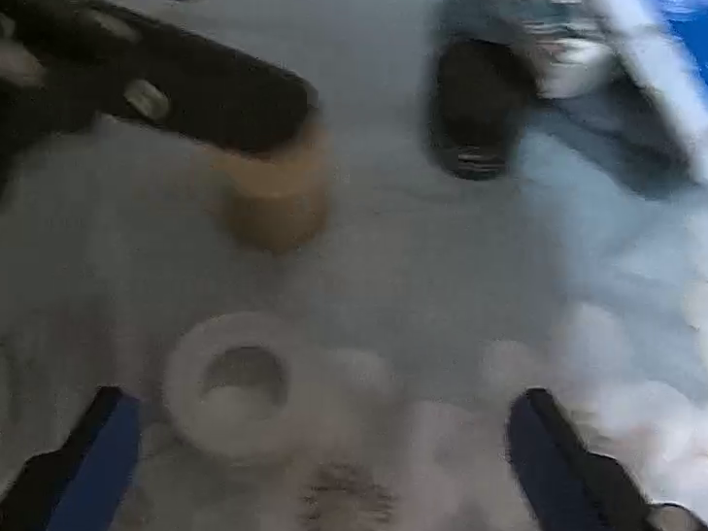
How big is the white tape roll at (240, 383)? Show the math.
Physical span ≈ 4.2 cm
Edge pixels: (164, 388), (318, 388)
Span in pixels = 318 − 164 = 154 px
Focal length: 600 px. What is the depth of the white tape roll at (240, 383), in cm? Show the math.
Distance from the camera = focal length × physical span ÷ span in pixels = 600 × 4.2 ÷ 154 = 16.4 cm
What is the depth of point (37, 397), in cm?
16.4
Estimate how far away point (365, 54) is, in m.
0.22
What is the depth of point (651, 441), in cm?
14.8
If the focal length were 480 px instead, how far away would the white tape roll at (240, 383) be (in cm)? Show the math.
Distance from the camera = focal length × physical span ÷ span in pixels = 480 × 4.2 ÷ 154 = 13.1 cm
